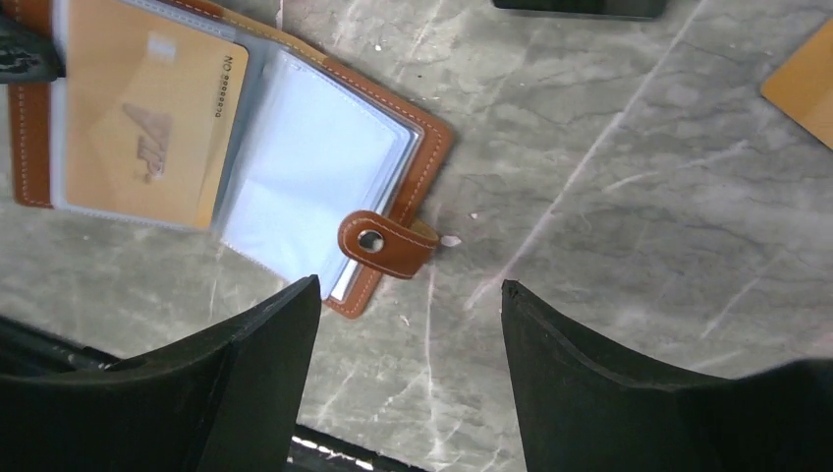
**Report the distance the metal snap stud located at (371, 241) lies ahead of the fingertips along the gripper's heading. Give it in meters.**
0.022 m

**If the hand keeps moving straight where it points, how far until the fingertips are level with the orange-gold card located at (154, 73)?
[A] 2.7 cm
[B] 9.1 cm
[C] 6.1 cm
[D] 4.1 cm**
C

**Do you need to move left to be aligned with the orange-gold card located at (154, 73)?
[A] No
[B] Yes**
B

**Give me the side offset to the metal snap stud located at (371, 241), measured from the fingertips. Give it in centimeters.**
left: 1.5 cm

